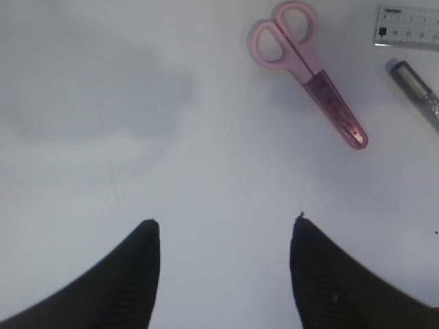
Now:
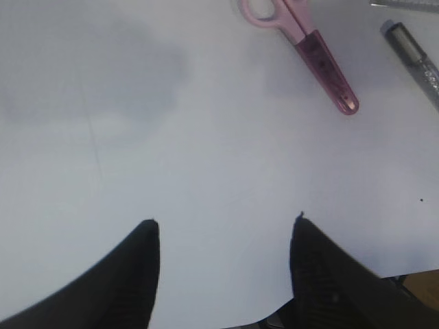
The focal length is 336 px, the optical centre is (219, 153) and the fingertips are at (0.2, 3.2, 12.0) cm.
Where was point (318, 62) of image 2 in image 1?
[326, 100]
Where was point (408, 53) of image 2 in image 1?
[413, 89]
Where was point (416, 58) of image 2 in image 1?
[422, 94]
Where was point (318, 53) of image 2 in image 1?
[326, 91]
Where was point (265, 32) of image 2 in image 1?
[274, 73]
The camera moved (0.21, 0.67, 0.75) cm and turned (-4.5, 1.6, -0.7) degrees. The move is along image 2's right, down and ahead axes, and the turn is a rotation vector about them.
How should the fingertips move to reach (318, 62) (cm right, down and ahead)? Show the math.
In image 1: (326, 100)
Lens distortion: small
Without the rotation = (326, 100) rotated by (4.5, -1.6, 0.7) degrees = (318, 74)
Parallax in y = 74 − 62 = 12 px
Pixels from centre = 74 − 153 = -79 px
Depth = (focal length × move down − pixels from centre × move ahead) / parallax = (336 × 0.67 − (-79) × 0.75) / 12 = (225.12 − (-59.25)) / 12 = 284.37 / 12 = 23.7 cm
Right of the camera = (x − centre x) × depth / focal length = (318 − 219) × 23.7 / 336 = 7.0 cm
Down from the camera = (y − centre y) × depth / focal length = (62 − 153) × 23.7 / 336 = -6.4 cm
From the fingertips = (right, down, depth) − fingertips = (7.0, -6.4, 23.7) − (0.2, 3.2, 12.0) = (6.8, -9.6, 11.7) cm
Would closing now pinch that exact spot? no
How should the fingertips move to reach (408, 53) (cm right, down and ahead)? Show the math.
In image 1: (413, 89)
Lens distortion: small
Without the rotation = (413, 89) rotated by (4.5, -1.6, 0.7) degrees = (405, 65)
Parallax in y = 65 − 53 = 12 px
Pixels from centre = 65 − 153 = -88 px
Depth = (focal length × move down − pixels from centre × move ahead) / parallax = (336 × 0.67 − (-88) × 0.75) / 12 = (225.12 − (-66)) / 12 = 291.12 / 12 = 24.3 cm
Right of the camera ≈ 13.5 cm
Down from the camera ≈ -7.1 cm
From the fingertips = (right, down, depth) − fingertips = (13.5, -7.1, 24.3) − (0.2, 3.2, 12.0) = (13.3, -10.3, 12.3) cm
Would closing now pinch that exact spot? no
